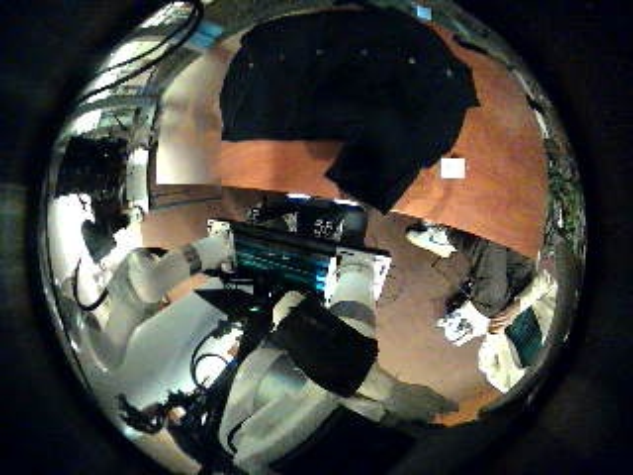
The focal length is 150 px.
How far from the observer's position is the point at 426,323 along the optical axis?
1.004 meters

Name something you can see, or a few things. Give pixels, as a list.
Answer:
- wooden table (505,189)
- small pale tag (453,169)

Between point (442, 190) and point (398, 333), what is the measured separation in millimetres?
1520

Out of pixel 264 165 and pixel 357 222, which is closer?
pixel 264 165

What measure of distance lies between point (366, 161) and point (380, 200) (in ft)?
0.240

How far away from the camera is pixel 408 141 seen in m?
0.199

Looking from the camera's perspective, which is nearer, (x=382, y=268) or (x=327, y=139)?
(x=327, y=139)

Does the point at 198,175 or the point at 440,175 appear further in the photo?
the point at 198,175

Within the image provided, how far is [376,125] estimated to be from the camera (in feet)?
0.688

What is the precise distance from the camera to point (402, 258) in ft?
3.207

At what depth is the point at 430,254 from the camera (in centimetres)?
88.8

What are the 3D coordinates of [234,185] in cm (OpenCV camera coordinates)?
(-19.7, -12.4, 34.7)

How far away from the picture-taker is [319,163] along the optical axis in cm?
26.6

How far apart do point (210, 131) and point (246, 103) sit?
161 mm

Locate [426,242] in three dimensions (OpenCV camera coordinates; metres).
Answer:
(0.717, 0.056, 0.783)

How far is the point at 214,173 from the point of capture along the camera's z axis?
361mm

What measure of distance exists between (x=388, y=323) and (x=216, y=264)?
1444 mm

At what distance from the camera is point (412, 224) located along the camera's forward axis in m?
0.893
